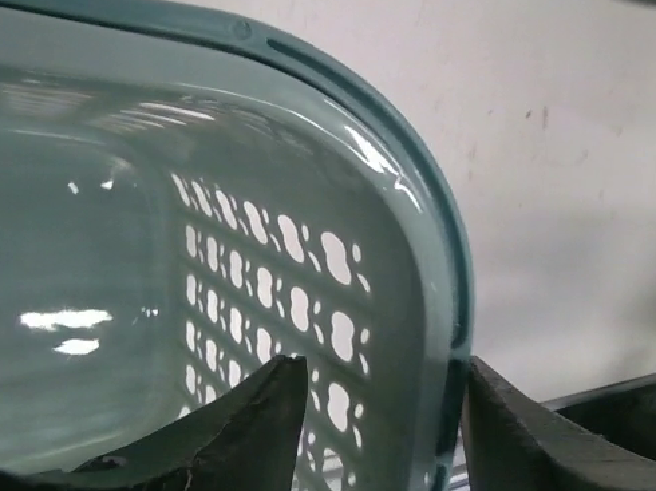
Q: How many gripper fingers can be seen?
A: Two fingers
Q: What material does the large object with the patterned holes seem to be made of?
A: Glossy plastic
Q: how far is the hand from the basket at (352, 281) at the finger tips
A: 25 mm.
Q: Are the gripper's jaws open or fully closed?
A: The gripper is open, with a gap between its two fingers.
